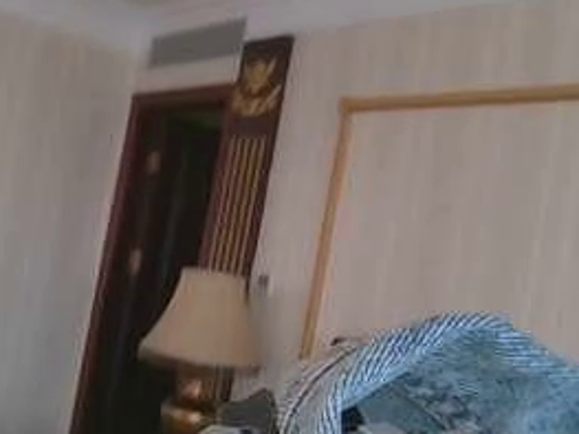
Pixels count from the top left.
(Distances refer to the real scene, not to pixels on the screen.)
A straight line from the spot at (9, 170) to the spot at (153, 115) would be 0.72 metres long.
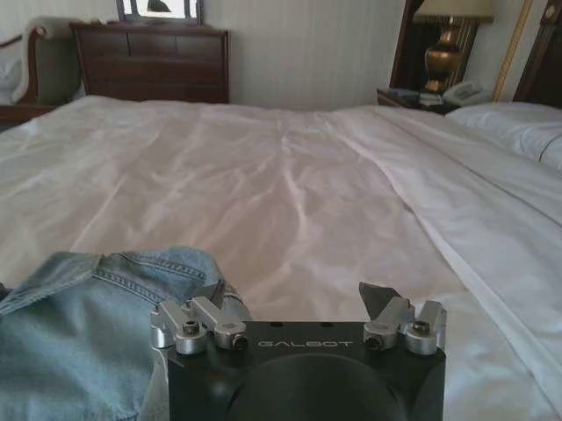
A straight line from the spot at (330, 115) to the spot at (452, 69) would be 1.18 metres long.
